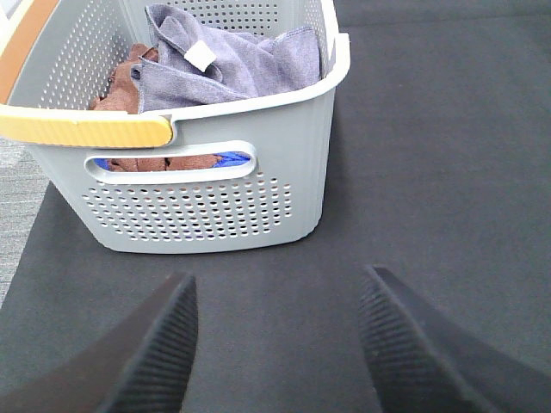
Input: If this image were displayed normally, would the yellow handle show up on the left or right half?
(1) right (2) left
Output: (2) left
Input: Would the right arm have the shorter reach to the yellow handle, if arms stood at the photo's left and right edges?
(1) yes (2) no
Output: (2) no
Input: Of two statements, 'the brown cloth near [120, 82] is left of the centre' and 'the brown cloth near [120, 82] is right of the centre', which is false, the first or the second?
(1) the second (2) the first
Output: (1) the second
